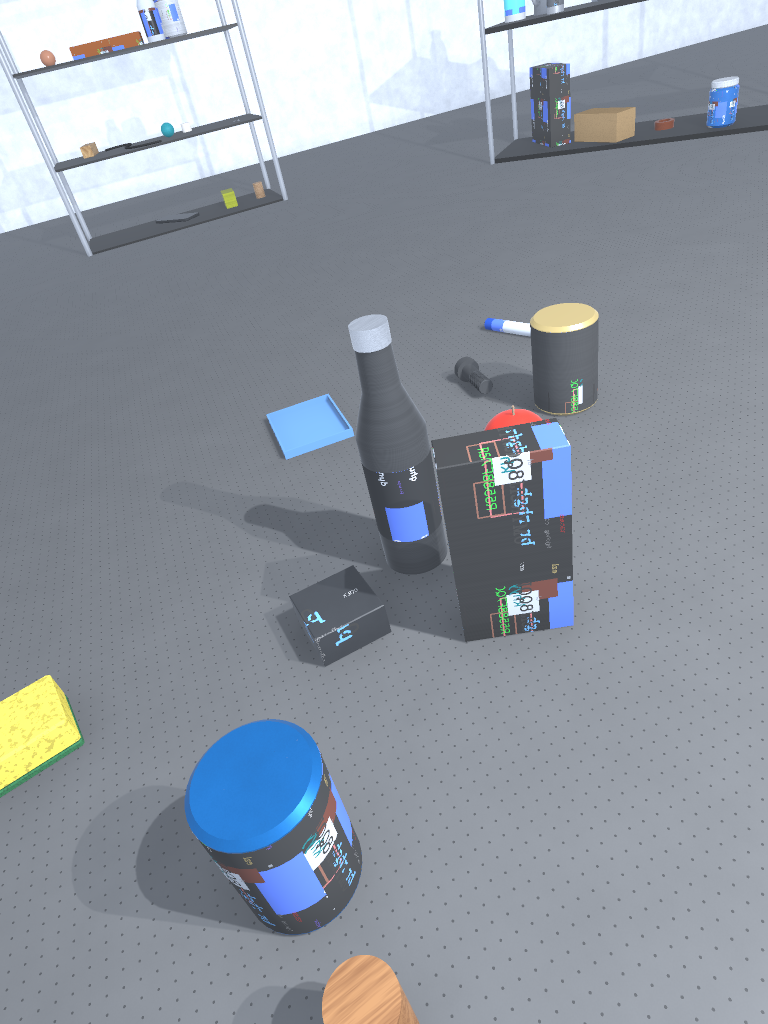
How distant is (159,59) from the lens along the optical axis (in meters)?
2.596

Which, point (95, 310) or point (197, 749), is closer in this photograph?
point (197, 749)

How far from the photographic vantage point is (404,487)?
53.5cm

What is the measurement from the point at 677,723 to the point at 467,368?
541mm

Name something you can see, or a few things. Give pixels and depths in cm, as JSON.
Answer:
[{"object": "box", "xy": [509, 527], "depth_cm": 45.0}, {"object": "bottle", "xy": [395, 455], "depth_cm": 51.6}]

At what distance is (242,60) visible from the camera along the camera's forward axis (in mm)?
2694

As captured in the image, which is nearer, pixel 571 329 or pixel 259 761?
pixel 259 761

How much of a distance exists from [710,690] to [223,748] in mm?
328

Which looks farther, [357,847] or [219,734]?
[219,734]

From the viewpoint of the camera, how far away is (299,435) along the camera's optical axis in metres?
0.838

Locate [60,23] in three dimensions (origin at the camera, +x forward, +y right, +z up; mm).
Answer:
(2436, -1222, 1846)

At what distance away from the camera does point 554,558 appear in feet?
1.539

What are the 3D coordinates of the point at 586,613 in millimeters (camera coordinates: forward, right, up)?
(521, 164, -82)

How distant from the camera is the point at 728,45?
304.3 cm

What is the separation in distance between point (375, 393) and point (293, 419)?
397mm

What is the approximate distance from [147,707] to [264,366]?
2.142 ft

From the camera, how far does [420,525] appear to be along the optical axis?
0.562 meters

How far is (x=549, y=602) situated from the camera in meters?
0.496
